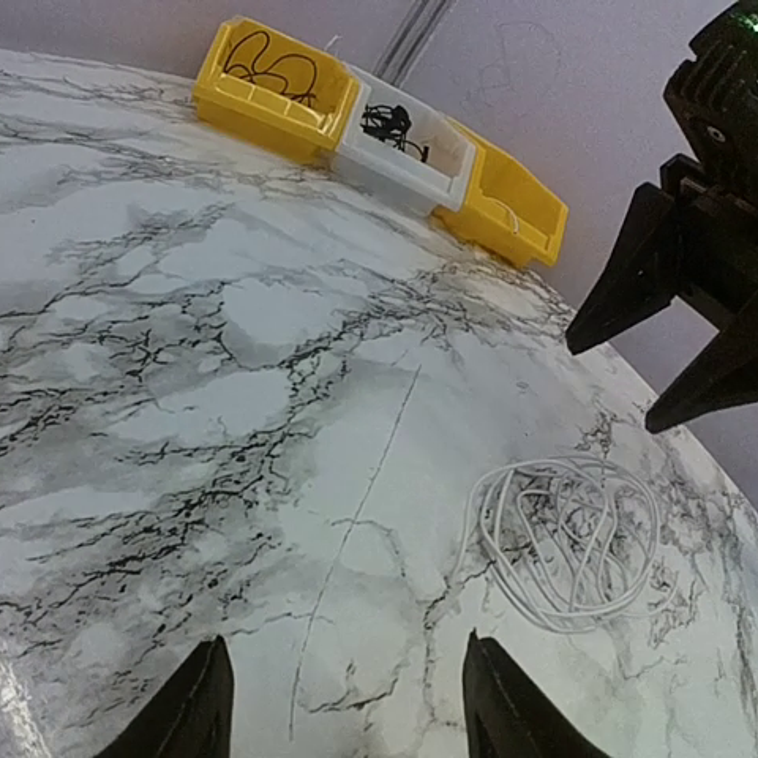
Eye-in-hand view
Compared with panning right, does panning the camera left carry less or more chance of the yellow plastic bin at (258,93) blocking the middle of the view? more
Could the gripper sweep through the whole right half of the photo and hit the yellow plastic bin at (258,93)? no
